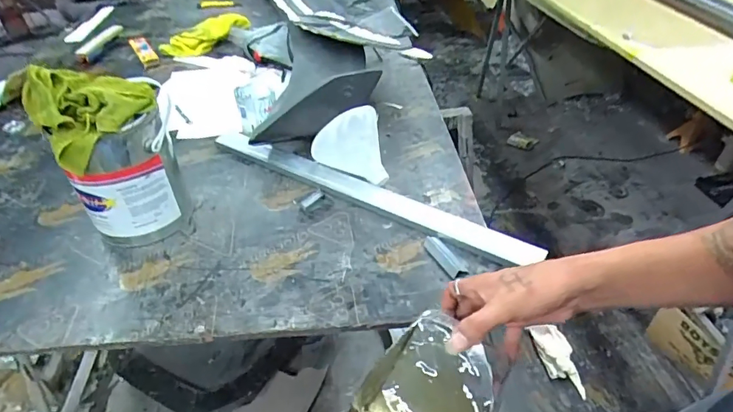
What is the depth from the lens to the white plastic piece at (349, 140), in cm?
85.8
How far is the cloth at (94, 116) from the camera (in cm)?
69.2
